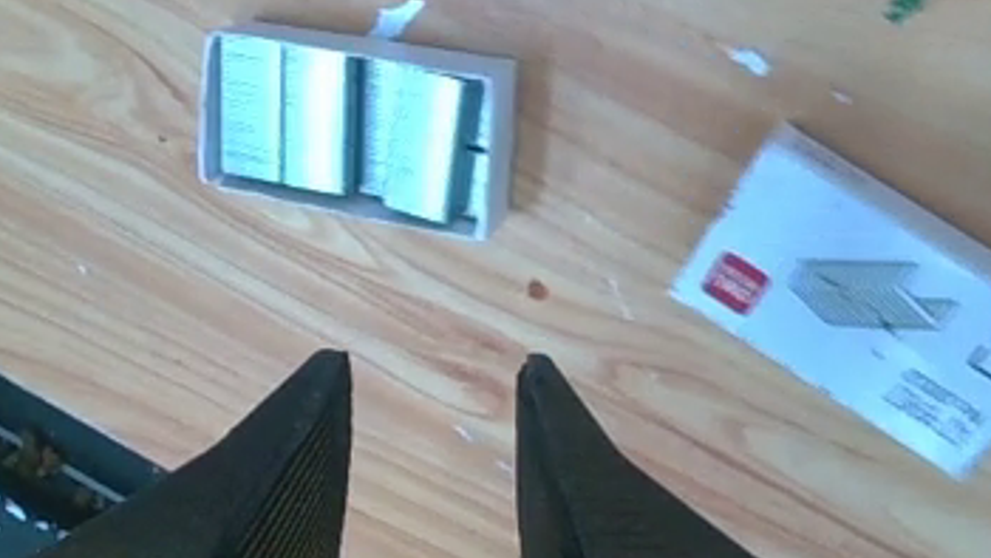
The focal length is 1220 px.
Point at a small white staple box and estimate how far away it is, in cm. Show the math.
Location: (836, 273)
Edge pixels: (827, 392), (938, 218)
Size in pixels = sqrt((938 - 827)^2 + (392 - 218)^2) = 206 px
Actual size ≈ 3.2 cm
Depth = focal length * actual size / size in pixels = 1220 * 3.2 / 206 = 19.0 cm
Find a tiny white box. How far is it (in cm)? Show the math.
Location: (485, 69)
Edge pixels: (342, 211), (371, 38)
Size in pixels = sqrt((371 - 342)^2 + (211 - 38)^2) = 175 px
Actual size ≈ 3.2 cm
Depth = focal length * actual size / size in pixels = 1220 * 3.2 / 175 = 22.3 cm
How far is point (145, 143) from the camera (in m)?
0.249
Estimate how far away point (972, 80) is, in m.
0.187
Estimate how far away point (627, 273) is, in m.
0.218
